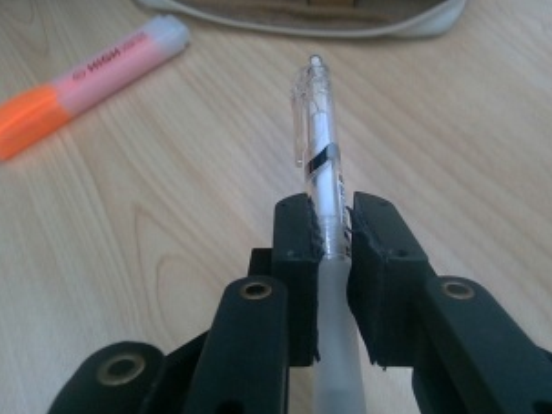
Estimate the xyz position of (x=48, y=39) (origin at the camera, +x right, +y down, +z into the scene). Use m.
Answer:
(-0.144, -0.106, 0.256)

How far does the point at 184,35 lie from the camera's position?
0.229 meters

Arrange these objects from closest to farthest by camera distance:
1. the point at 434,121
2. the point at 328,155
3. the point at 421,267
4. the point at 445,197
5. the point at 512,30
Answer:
the point at 421,267, the point at 328,155, the point at 445,197, the point at 434,121, the point at 512,30

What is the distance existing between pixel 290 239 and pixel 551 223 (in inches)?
5.20

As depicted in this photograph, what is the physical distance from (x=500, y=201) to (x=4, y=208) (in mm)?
223

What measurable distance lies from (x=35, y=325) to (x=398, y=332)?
148mm

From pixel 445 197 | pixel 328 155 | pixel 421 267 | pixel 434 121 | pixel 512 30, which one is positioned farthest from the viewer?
pixel 512 30

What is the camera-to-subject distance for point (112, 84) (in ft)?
0.709

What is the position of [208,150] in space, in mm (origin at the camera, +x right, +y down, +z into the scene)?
(-32, -27, 194)

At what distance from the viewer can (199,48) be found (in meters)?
0.234

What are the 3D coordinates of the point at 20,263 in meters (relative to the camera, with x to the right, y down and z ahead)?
(-0.109, 0.024, 0.175)

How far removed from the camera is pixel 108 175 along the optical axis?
194mm

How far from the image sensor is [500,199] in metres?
0.162

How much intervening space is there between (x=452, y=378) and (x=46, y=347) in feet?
0.502

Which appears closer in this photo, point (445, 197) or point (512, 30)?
point (445, 197)

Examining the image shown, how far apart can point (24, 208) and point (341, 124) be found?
0.507ft

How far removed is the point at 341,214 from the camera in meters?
0.096

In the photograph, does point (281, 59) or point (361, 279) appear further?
point (281, 59)

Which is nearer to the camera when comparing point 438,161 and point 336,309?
point 336,309

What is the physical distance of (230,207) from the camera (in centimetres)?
17.6

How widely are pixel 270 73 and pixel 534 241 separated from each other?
0.151 meters

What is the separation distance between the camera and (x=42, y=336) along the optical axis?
0.157m

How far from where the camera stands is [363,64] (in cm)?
21.1
